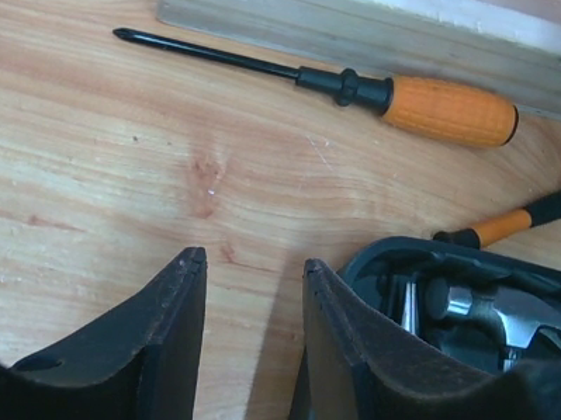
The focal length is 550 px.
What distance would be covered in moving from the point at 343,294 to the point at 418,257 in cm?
11.6

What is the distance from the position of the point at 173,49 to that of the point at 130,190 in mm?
65

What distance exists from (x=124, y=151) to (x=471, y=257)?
0.15m

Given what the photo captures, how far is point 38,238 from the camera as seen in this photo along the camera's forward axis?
0.20 m

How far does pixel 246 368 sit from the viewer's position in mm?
219

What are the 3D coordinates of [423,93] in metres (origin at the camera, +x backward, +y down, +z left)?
(-0.246, -0.052, -0.064)

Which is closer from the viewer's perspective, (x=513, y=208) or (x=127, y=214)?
(x=127, y=214)

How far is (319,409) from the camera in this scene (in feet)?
0.34

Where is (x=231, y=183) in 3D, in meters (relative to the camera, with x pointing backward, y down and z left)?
(-0.233, -0.011, 0.021)

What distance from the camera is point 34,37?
8.59 inches

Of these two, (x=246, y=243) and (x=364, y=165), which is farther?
(x=364, y=165)

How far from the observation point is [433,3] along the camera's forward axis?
221 millimetres

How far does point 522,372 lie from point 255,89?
0.729 ft

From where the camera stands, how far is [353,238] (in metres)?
0.25

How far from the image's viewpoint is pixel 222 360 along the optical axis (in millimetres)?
216

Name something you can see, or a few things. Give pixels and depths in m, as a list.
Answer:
- hammer (508, 311): 0.234 m
- large orange-handled screwdriver (416, 101): 0.245 m

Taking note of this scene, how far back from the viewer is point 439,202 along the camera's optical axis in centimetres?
26.5

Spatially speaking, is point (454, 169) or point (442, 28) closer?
point (442, 28)
